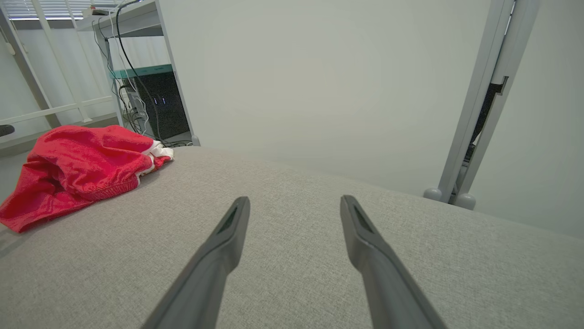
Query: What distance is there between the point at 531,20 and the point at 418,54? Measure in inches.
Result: 7.1 in
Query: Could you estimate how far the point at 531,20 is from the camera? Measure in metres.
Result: 0.351 m
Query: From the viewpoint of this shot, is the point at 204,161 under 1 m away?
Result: yep
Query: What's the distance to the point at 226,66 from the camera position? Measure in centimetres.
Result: 74.5 cm
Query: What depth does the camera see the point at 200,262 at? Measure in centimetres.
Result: 7.1 cm
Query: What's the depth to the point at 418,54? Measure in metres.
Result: 0.457 m
